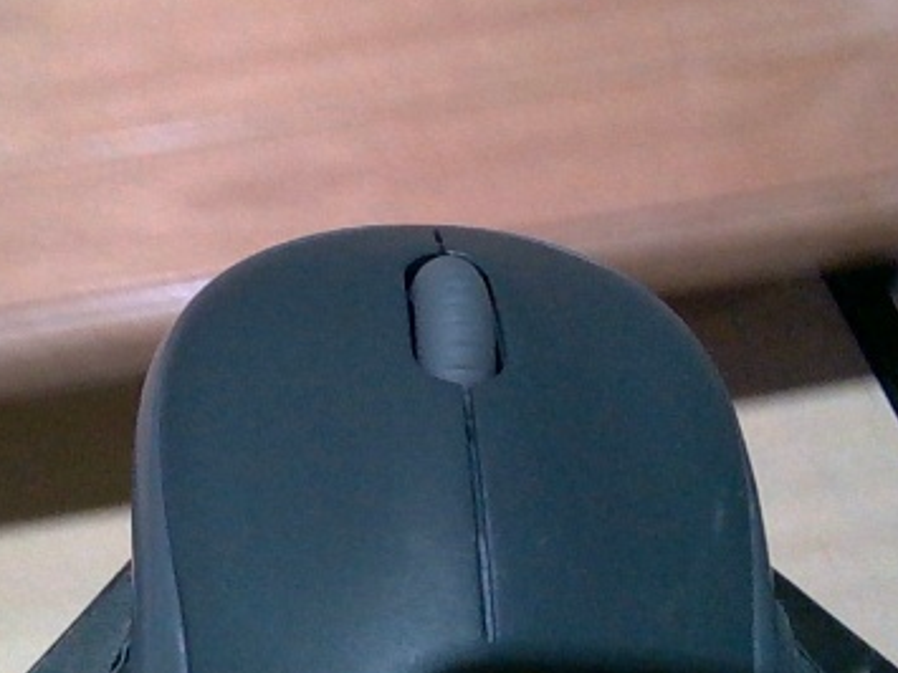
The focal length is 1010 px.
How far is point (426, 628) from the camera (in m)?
0.073
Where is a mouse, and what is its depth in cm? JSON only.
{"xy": [459, 643], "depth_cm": 7.3}
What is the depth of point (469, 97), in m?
0.226
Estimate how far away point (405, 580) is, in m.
0.075
